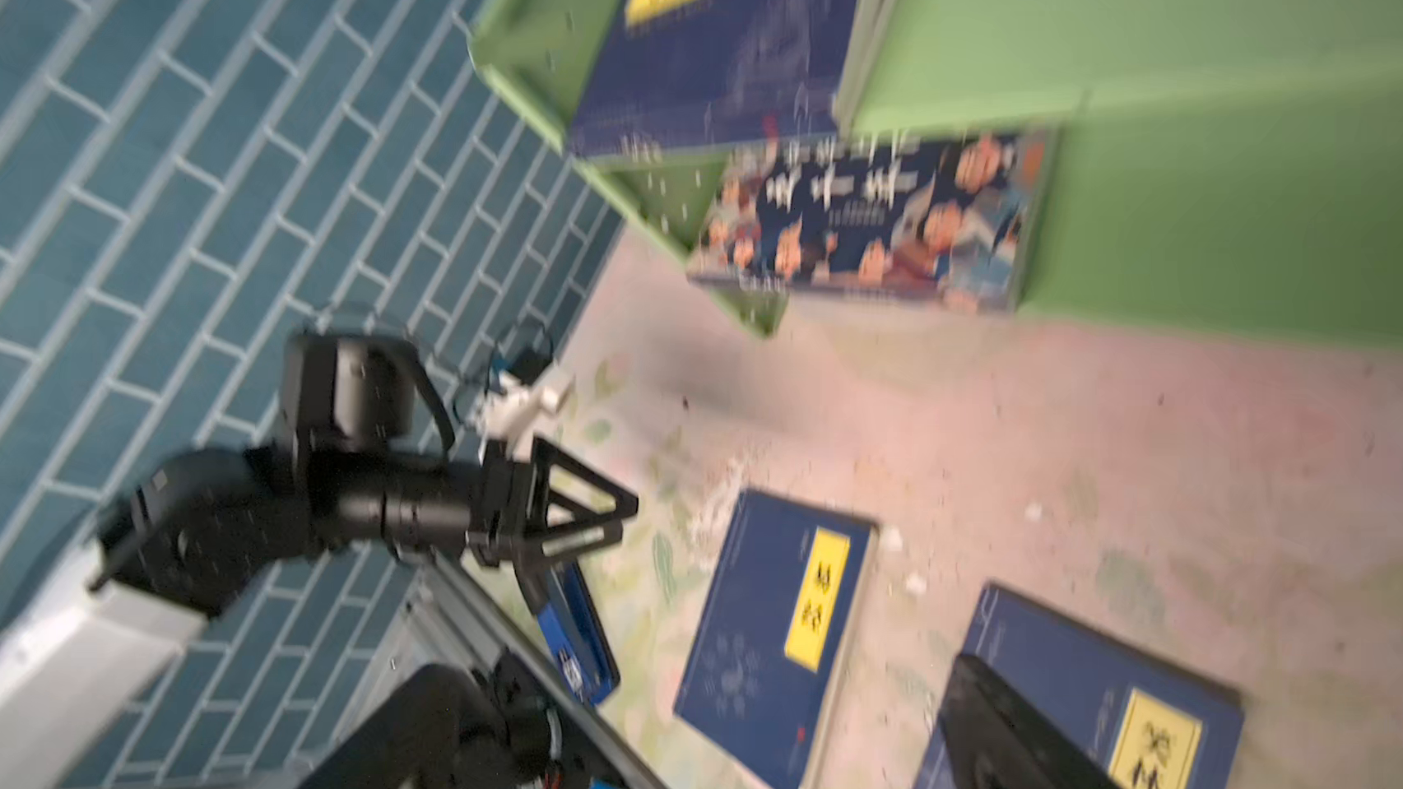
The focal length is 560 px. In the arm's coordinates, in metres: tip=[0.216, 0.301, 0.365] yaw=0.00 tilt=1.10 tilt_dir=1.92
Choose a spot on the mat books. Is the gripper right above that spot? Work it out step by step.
Mat books: pixel (775, 639)
Spot straight below the gripper: (998, 703)
Gap right in the picture ~ -0.148 m
Gap up in the picture ~ 0.042 m
Picture right, in the arm's axes = (cos(yaw), sin(yaw)) = (cos(0.00), sin(0.00)) = (1.000, 0.000)
Picture up, in the arm's axes = (-sin(yaw), cos(yaw)) = (0.000, 1.000)
Move = gap right * picture right + gap up * picture up = -0.148 * (1.000, 0.000) + 0.042 * (0.000, 1.000) = (-0.148, 0.042) m
Goal = tip + move = (0.216, 0.301) + (-0.148, 0.042) = (0.068, 0.343) m
Distance to move = sqrt((-0.148)**2 + 0.042**2) = 0.154 m
Lined up (within 0.02 m)? 0.154 >= 0.02, so no
